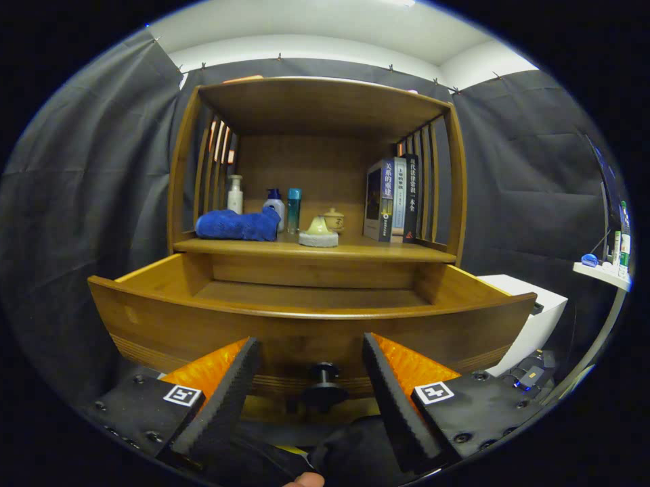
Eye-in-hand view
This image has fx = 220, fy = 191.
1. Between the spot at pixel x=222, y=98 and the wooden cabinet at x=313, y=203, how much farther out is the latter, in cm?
34.3cm
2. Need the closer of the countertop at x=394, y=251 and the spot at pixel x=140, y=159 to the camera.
The countertop at x=394, y=251
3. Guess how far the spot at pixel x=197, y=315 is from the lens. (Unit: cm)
14.0cm
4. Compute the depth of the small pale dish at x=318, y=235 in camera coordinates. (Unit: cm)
40.6cm
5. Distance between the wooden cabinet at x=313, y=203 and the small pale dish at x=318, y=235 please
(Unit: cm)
31.8cm
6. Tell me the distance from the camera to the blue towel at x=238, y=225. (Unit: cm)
40.5cm
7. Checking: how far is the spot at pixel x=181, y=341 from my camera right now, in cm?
14.2cm
